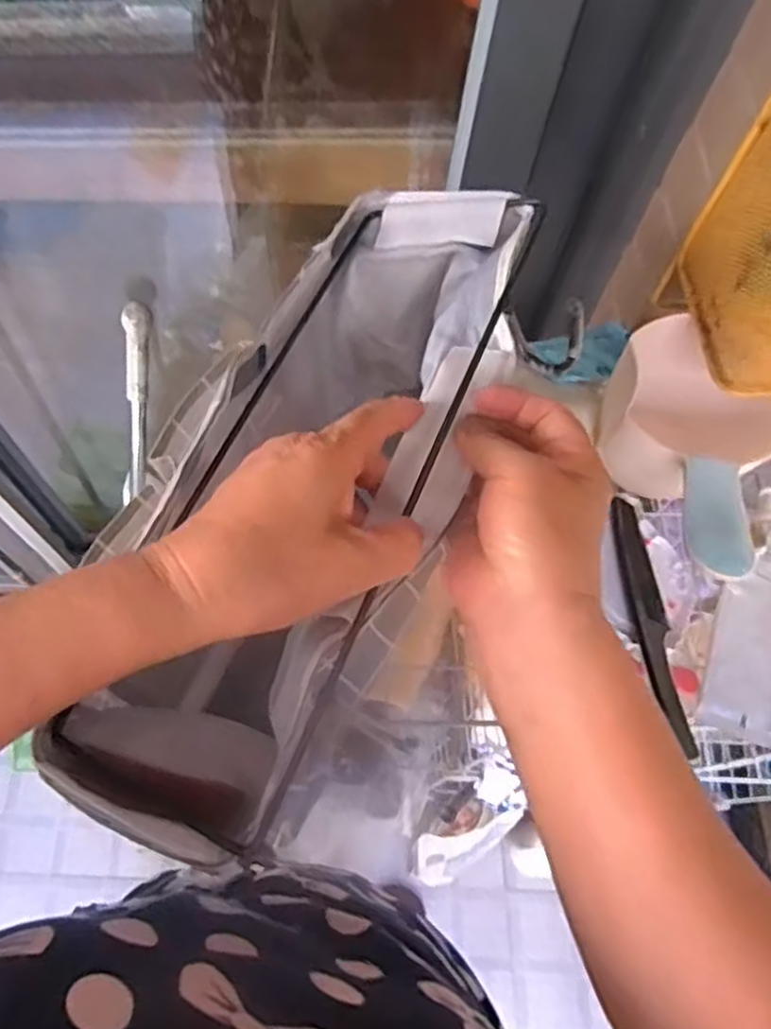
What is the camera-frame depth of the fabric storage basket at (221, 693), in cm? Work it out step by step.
Edge pixels: (474, 190), (102, 825)
Actual span across the line of sight ≈ 44.1 cm
Apparent span = √((474 - 102)² + (825 - 190)²) = 736 px
Focal length ≈ 700 px
Distance from the camera = focal length · actual span / apparent span = 700 · 44.1 / 736 = 41.9 cm
